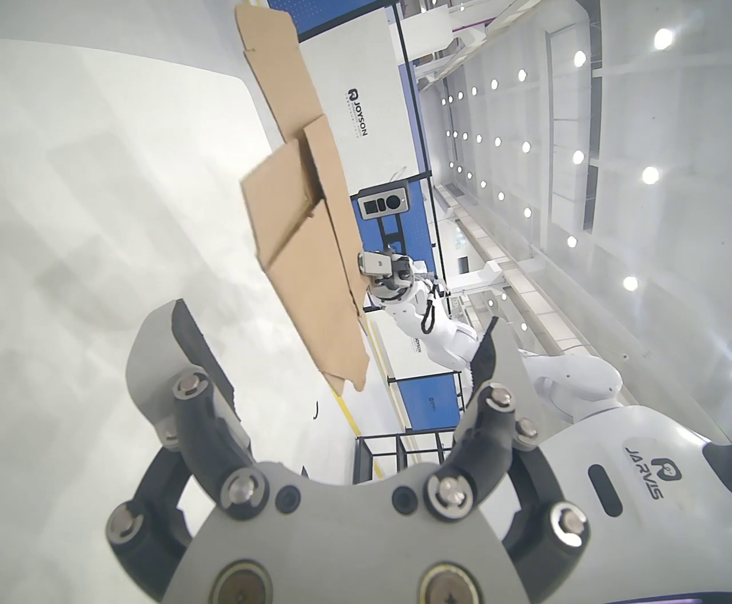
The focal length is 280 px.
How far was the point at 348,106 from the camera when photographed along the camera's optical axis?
2533 millimetres

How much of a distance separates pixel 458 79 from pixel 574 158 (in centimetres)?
368.8

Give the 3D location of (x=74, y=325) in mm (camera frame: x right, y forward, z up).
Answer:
(-199, 186, -13)

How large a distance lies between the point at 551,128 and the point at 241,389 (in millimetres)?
6741

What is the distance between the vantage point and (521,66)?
487.0 cm

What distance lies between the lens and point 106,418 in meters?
0.195

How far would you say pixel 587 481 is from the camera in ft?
1.178

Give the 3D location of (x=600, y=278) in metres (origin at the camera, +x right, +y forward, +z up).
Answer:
(4.439, 4.629, 0.512)

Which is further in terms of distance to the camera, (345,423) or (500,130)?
(500,130)

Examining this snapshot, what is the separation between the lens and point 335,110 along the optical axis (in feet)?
8.415

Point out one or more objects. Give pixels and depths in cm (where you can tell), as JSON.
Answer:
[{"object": "desk", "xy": [84, 171], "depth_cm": 20.9}, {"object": "carton", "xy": [310, 228]}]

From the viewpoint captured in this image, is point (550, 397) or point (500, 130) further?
point (500, 130)

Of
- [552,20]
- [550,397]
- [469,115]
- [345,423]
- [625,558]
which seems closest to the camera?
[625,558]

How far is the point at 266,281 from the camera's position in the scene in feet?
1.533

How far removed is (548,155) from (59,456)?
6.927 metres

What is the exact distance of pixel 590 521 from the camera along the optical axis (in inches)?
12.82

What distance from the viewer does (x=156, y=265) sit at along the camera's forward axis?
0.266m

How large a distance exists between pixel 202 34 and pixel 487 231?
720.4 cm
